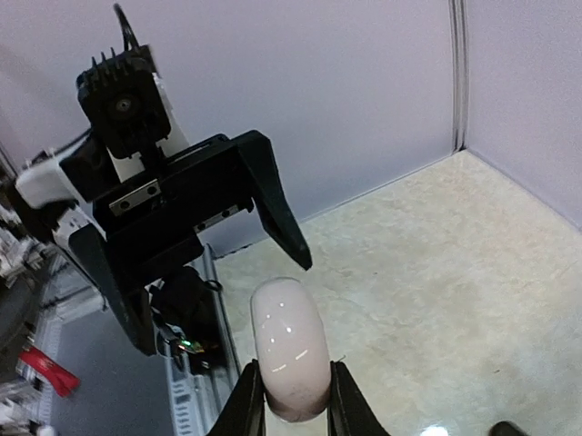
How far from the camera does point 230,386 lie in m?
0.438

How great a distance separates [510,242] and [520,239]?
0.082 ft

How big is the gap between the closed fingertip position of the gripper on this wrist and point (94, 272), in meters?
0.115

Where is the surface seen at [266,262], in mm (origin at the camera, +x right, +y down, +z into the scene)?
(-52, 92, 626)

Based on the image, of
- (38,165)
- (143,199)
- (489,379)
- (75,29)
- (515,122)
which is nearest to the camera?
(143,199)

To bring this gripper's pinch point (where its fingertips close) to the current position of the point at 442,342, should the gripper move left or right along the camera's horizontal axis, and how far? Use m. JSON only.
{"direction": "right", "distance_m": 0.225}

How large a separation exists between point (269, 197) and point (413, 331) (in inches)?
15.24

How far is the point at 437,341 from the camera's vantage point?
40.9cm

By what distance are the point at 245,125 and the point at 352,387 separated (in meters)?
0.555

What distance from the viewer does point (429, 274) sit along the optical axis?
50.1cm

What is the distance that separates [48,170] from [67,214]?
131mm

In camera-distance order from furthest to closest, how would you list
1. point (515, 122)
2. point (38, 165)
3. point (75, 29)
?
point (515, 122), point (75, 29), point (38, 165)

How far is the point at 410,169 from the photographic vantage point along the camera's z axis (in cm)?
77.8

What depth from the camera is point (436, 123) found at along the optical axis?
0.720m

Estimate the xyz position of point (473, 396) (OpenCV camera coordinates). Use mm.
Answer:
(251, 249, 329)

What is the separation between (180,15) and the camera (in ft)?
1.367

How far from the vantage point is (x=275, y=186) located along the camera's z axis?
6.50 inches

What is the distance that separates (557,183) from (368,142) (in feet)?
1.474

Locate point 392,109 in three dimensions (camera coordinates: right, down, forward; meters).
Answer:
(0.228, -0.245, 0.656)

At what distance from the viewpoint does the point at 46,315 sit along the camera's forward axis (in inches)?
25.88

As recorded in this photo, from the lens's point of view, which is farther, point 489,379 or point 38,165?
point 489,379

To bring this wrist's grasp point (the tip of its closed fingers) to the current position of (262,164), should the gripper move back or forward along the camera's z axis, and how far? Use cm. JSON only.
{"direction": "forward", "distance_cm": 7.9}

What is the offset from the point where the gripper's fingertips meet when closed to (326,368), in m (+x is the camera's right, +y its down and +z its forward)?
(0.008, -0.010, -0.014)

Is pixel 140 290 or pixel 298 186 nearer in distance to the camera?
pixel 140 290

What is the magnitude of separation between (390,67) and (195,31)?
1.328 ft

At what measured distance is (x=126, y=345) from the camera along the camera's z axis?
538mm

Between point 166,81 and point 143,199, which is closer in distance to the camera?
point 143,199
